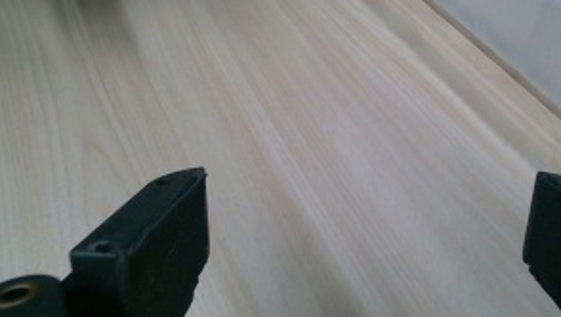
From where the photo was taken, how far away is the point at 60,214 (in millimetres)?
183

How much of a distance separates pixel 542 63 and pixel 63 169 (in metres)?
0.216

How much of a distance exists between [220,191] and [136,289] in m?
0.111

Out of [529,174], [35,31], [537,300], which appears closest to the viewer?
[537,300]

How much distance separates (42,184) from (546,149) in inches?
8.68

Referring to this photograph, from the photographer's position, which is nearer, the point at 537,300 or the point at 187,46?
the point at 537,300

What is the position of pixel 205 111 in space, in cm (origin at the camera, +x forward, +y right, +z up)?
(20.4, -3.5, 2.2)

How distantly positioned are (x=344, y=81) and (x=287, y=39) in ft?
0.144

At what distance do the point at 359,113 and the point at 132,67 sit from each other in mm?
122

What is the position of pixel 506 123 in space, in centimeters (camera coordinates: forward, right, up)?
(17.8, 10.3, 1.6)

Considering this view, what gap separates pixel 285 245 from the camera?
6.35 inches

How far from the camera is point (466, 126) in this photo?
18.0 centimetres

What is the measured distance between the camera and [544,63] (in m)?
0.166

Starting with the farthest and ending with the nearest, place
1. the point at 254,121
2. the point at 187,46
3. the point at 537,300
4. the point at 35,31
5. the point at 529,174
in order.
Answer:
the point at 35,31 > the point at 187,46 > the point at 254,121 > the point at 529,174 > the point at 537,300

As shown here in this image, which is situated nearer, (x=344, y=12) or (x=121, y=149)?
(x=121, y=149)

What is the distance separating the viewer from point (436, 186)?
0.166 m

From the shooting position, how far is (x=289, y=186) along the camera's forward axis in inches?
6.91

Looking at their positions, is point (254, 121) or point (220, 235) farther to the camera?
point (254, 121)

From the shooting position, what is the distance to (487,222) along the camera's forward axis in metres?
0.155

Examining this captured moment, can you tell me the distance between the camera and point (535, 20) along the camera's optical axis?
0.158m

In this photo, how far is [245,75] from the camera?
21.4 cm

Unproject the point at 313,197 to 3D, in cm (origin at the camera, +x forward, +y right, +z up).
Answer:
(17.1, 1.4, -1.6)

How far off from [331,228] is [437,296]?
0.153 ft
